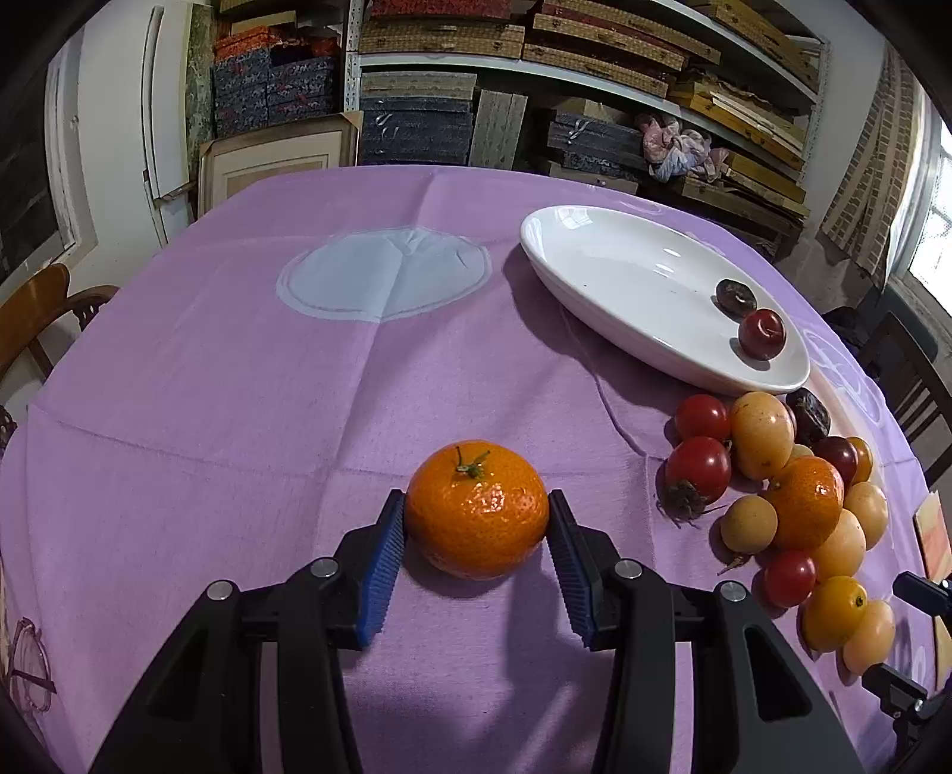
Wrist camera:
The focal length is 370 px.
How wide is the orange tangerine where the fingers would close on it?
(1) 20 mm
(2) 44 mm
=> (2) 44 mm
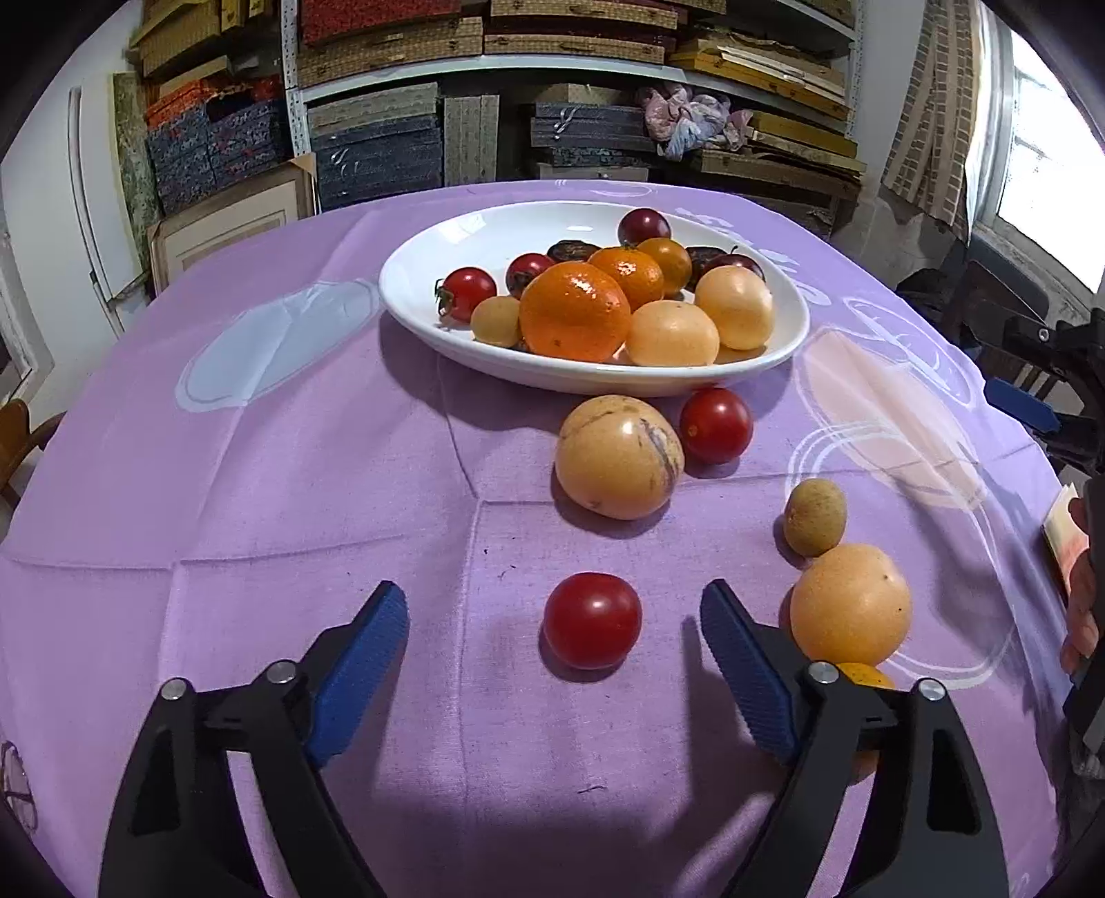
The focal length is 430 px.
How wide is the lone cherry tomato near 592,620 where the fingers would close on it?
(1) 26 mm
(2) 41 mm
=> (1) 26 mm
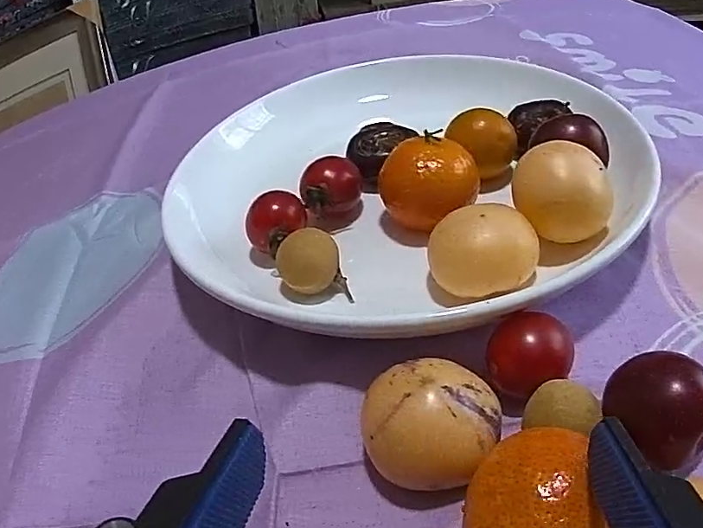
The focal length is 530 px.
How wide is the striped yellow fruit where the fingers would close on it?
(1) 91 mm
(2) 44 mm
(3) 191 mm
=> (2) 44 mm
